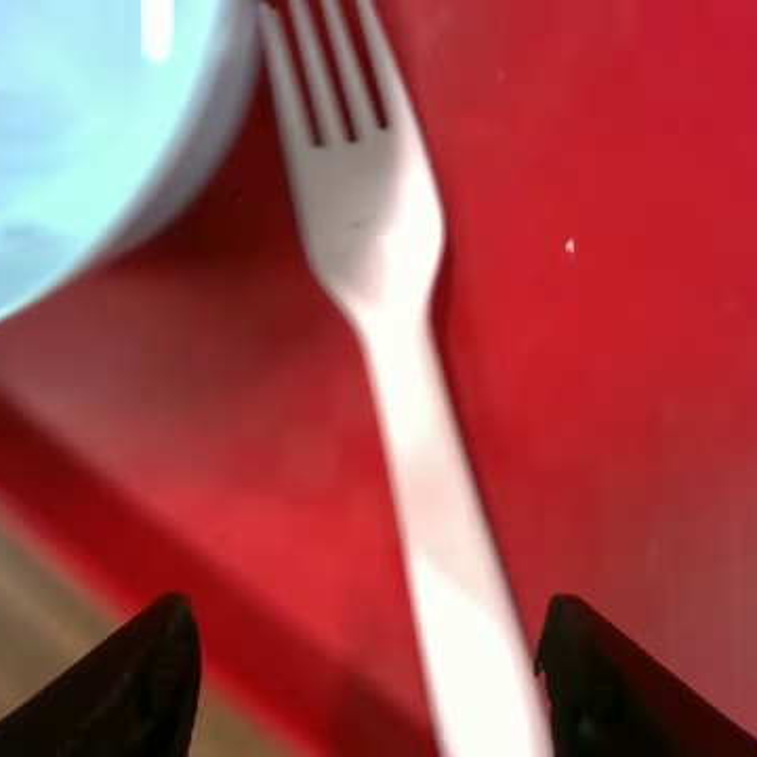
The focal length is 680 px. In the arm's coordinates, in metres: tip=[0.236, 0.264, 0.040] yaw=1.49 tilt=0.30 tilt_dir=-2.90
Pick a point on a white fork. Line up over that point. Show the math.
White fork: pixel (364, 190)
Where the gripper would land: (391, 517)
Offset right in the picture ≈ -0.005 m
Offset up in the picture ≈ 0.065 m
Picture right, in the arm's axes = (cos(yaw), sin(yaw)) = (cos(1.49), sin(1.49)) = (0.081, 0.997)
Picture up, in the arm's axes = (-sin(yaw), cos(yaw)) = (-0.997, 0.081)
Move = offset right × picture right + offset up × picture up = -0.005 × (0.081, 0.997) + 0.065 × (-0.997, 0.081) = (-0.065, 0.000) m
Goal = tip + move = (0.236, 0.264) + (-0.065, 0.000) = (0.171, 0.264) m
Length of the move = √((-0.065)² + 0.000²) = 0.065 m
Lined up already (within 0.02 m)? 0.065 ≥ 0.02, so no
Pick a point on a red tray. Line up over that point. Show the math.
Red tray: pixel (743, 171)
Where the gripper would land: (391, 517)
Offset right in the picture ≈ 0.063 m
Offset up in the picture ≈ 0.067 m
Picture right, in the arm's axes = (cos(yaw), sin(yaw)) = (cos(1.49), sin(1.49)) = (0.081, 0.997)
Picture up, in the arm's axes = (-sin(yaw), cos(yaw)) = (-0.997, 0.081)
Move = offset right × picture right + offset up × picture up = 0.063 × (0.081, 0.997) + 0.067 × (-0.997, 0.081) = (-0.062, 0.068) m
Goal = tip + move = (0.236, 0.264) + (-0.062, 0.068) = (0.174, 0.332) m
Length of the move = √((-0.062)² + 0.068²) = 0.092 m
Lined up already (within 0.02 m)? 0.092 ≥ 0.02, so no
